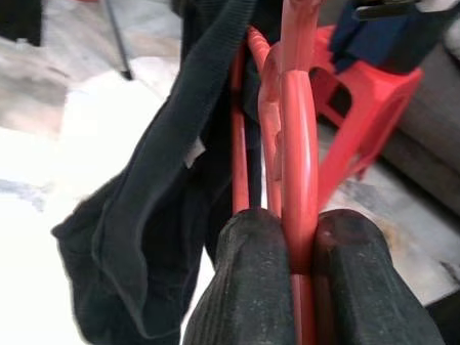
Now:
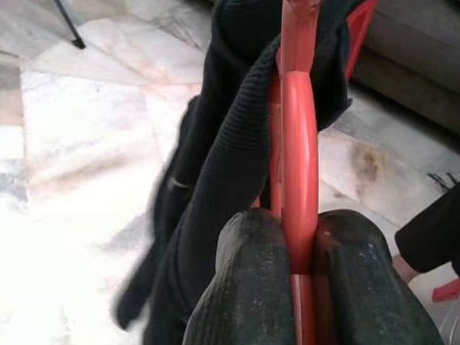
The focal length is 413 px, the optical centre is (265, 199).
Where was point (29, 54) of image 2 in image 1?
[79, 76]
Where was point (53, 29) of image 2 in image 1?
[107, 58]
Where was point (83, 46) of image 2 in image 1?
[130, 78]
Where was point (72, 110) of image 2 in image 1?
[107, 135]
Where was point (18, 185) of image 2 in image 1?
[39, 197]
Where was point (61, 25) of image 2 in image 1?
[115, 55]
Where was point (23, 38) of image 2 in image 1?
[77, 61]
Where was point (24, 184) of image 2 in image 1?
[44, 197]
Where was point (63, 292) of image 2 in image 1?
[55, 313]
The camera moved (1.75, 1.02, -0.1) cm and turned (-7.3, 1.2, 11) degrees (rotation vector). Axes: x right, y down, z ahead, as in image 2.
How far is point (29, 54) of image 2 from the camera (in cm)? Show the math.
In image 1: (79, 76)
Lens distortion: small
Without the rotation = (79, 76) rotated by (7.3, -1.2, -11) degrees = (34, 56)
Parallax in x = 34 - 29 = 5 px, too small to triangulate
Depth ≈ 107.8 cm
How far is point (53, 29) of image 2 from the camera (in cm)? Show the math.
In image 1: (107, 58)
Lens distortion: small
Without the rotation = (107, 58) rotated by (7.3, -1.2, -11) degrees = (58, 31)
Parallax in x = 58 - 53 = 5 px, too small to triangulate
Depth ≈ 116.6 cm
